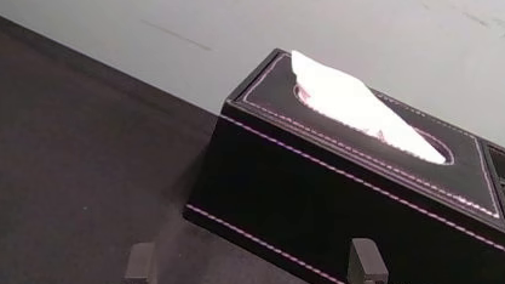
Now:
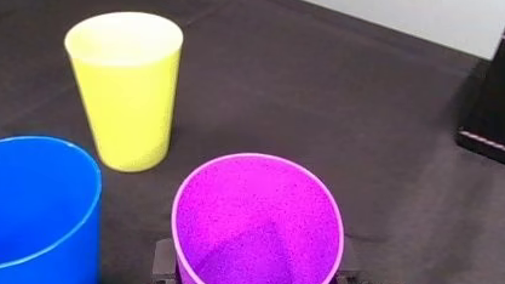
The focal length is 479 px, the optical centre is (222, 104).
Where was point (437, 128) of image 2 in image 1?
[168, 199]
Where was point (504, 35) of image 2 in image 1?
[221, 114]
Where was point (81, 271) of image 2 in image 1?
out of view
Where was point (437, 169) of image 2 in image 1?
[157, 246]
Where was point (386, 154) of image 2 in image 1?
[106, 231]
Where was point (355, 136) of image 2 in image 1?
[76, 209]
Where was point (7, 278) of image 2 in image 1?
out of view
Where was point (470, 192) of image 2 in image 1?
[184, 272]
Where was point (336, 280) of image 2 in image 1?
on the gripper
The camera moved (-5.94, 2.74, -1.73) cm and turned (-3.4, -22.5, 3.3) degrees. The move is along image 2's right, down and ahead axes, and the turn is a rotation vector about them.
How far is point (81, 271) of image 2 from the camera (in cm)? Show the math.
Same point in image 1: out of view, so can't triangulate
Depth ≈ 17.0 cm
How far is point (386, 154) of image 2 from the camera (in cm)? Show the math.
Same point in image 1: (106, 231)
Lens distortion: small
Without the rotation = (106, 231) rotated by (3.4, 22.5, -3.3) degrees = (304, 200)
Disparity in x = 304 − 386 = -82 px
Pixels from centre = 304 − 222 = 82 px
Depth = (focal length × move right − pixels from centre × move ahead) / disparity = (479 × (-5.94) − 82 × (-1.73)) / (-82) = (-2845.26 − (-141.86)) / (-82) = -2703.4 / (-82) = 33.0 cm
